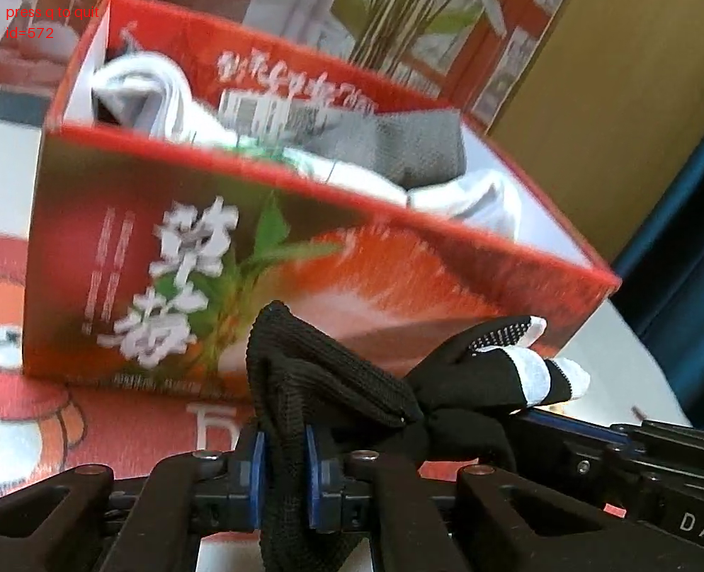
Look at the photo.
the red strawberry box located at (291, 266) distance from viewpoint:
210 mm
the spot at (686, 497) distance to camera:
141 mm
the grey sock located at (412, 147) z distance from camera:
380 mm
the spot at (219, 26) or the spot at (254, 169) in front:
The spot at (254, 169)
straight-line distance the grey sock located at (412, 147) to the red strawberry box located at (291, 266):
207 mm
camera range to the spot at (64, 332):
197 mm
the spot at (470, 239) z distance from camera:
229 mm
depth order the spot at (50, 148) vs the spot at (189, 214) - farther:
The spot at (189, 214)
